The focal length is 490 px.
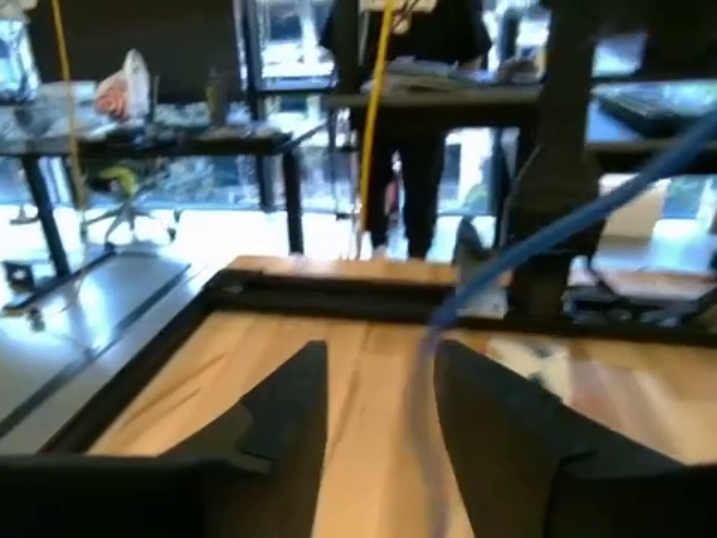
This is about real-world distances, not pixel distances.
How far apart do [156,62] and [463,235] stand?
3.08 m

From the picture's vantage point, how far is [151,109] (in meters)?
2.97

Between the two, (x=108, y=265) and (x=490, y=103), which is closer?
(x=490, y=103)

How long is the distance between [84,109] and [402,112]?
84.94 inches

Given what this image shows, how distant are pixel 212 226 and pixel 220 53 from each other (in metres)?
1.16

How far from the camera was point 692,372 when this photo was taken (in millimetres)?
447

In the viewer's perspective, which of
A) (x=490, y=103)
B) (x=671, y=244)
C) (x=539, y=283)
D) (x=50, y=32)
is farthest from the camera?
(x=50, y=32)

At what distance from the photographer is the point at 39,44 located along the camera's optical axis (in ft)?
9.90

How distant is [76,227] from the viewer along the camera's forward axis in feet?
10.34

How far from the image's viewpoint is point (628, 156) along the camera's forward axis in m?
0.81

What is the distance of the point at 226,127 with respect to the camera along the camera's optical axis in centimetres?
199.8

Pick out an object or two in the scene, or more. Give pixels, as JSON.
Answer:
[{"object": "cord", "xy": [529, 248]}]

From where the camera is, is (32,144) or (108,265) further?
(108,265)

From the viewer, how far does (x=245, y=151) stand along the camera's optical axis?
178.3 centimetres

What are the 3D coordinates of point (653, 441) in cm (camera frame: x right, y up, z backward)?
(22.0, -12.9, -37.2)

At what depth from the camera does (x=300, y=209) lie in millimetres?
2188

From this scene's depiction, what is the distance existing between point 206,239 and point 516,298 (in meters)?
2.92

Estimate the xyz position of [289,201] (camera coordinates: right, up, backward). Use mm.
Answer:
(-310, 300, -2127)
